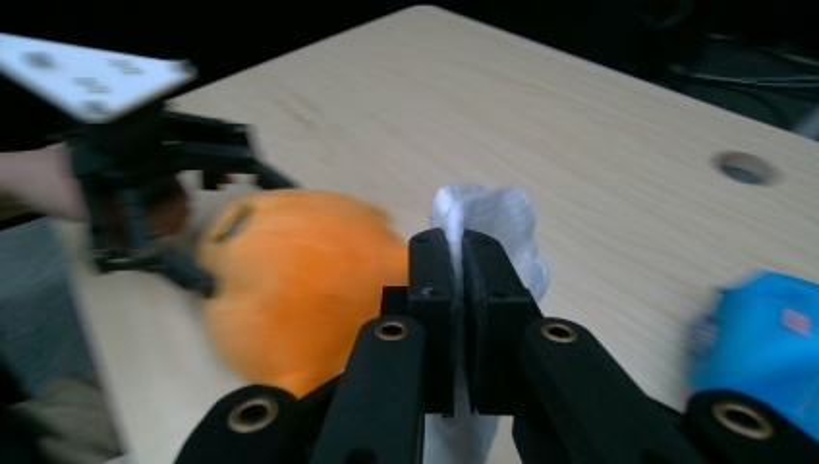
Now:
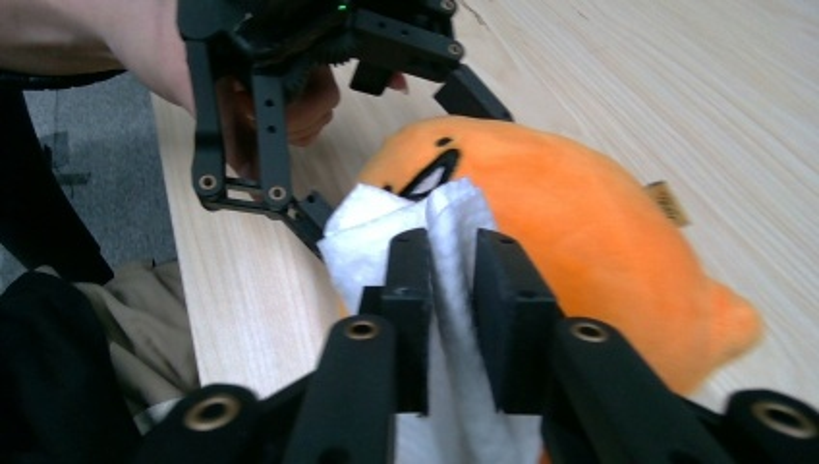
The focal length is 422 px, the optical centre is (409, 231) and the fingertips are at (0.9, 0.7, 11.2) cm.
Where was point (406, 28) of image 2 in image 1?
[217, 146]
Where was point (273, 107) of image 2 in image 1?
[137, 206]
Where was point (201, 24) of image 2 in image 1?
[83, 167]
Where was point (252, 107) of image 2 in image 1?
[121, 208]
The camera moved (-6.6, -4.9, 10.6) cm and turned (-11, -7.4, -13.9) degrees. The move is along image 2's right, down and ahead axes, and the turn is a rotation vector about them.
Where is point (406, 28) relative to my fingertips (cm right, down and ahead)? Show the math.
Match in image 1: (217, 146)
Lens distortion: small
Corrected for the turn = (217, 146) rotated by (11, 7.4, 13.9) degrees = (304, 25)
Disparity in x = 304 - 406 = -102 px
Pixels from centre = 304 - 409 = -105 px
Depth = (focal length * move right - pixels from centre * move ahead) / disparity = (422 * (-6.6) - (-105) * 10.6) / (-102) = (-2785.2 - (-1113)) / (-102) = -1672.2 / (-102) = 16.4 cm
Right of the camera = (x - centre x) * depth / focal length = (406 - 409) * 16.4 / 422 = -0.1 cm
Down from the camera = (y - centre y) * depth / focal length = (28 - 231) * 16.4 / 422 = -7.9 cm
From the fingertips = (right, down, depth) - fingertips = (-0.1, -7.9, 16.4) - (0.9, 0.7, 11.2) = (-1.0, -8.6, 5.2) cm
Between the fingers? no
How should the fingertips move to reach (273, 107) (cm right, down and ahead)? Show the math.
Match in image 1: (137, 206)
Lens distortion: small
Corrected for the turn = (137, 206) rotated by (11, 7.4, 13.9) degrees = (221, 71)
Disparity in x = 221 - 273 = -52 px
Pixels from centre = 221 - 409 = -188 px
Depth = (focal length * move right - pixels from centre * move ahead) / disparity = (422 * (-6.6) - (-188) * 10.6) / (-52) = (-2785.2 - (-1992.8)) / (-52) = -792.4 / (-52) = 15.2 cm
Right of the camera = (x - centre x) * depth / focal length = (273 - 409) * 15.2 / 422 = -4.9 cm
Down from the camera = (y - centre y) * depth / focal length = (107 - 231) * 15.2 / 422 = -4.5 cm
From the fingertips = (right, down, depth) - fingertips = (-4.9, -4.5, 15.2) - (0.9, 0.7, 11.2) = (-5.8, -5.2, 4.0) cm
Between the fingers? no
